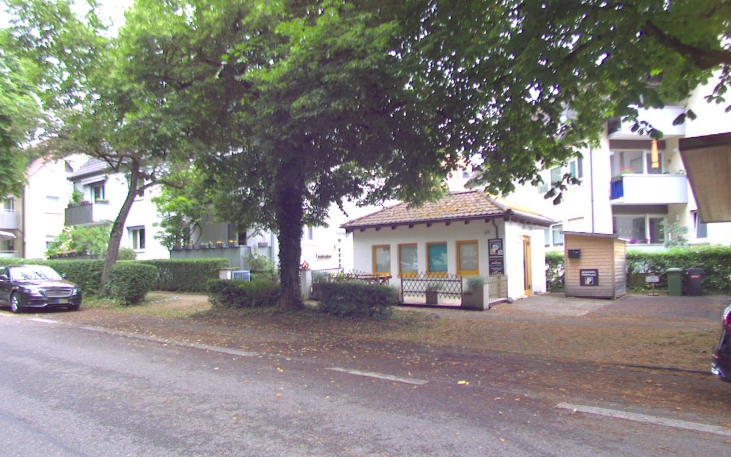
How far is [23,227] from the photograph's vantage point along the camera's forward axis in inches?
1474

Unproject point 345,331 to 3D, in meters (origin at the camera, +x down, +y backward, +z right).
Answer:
(2.04, -10.70, -0.41)

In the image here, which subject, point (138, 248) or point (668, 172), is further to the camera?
point (138, 248)

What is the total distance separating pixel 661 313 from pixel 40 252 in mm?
39581

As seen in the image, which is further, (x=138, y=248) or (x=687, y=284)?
(x=138, y=248)

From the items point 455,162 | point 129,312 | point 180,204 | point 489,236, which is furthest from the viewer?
point 180,204

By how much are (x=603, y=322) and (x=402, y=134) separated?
599cm

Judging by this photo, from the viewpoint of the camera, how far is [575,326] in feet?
37.0

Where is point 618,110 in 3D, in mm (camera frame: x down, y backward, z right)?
(-1613, -7745, 3555)

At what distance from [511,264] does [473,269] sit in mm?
1266

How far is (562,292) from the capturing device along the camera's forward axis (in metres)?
21.1

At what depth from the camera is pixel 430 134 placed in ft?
46.3

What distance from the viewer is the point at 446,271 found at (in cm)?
1869

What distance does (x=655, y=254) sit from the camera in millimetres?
19528

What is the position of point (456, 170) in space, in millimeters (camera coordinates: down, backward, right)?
(-1363, -13131, 2201)

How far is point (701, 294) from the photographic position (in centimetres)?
1812

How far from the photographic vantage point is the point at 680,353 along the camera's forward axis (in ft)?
26.3

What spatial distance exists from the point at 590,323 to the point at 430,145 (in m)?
5.51

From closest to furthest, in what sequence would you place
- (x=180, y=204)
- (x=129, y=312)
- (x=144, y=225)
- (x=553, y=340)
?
(x=553, y=340) → (x=129, y=312) → (x=180, y=204) → (x=144, y=225)

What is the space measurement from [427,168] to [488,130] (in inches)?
74.0

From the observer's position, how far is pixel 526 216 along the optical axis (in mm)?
17852

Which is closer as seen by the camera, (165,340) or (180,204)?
(165,340)

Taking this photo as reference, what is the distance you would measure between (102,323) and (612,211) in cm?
1983
